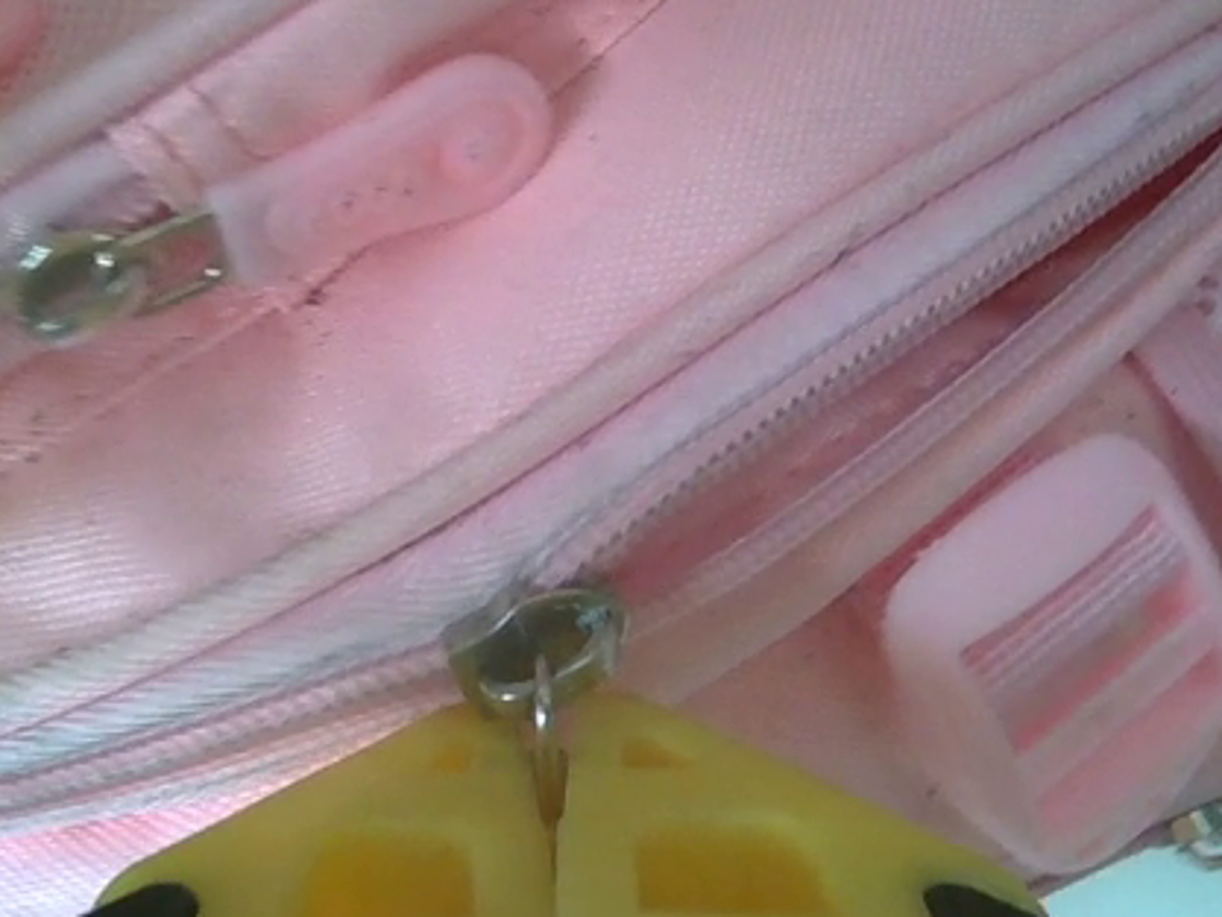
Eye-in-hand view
Operator: What's the actual width across the pink plastic buckle at x=1065, y=628? [centimeters] Roughly is fine.
Robot: 3 cm
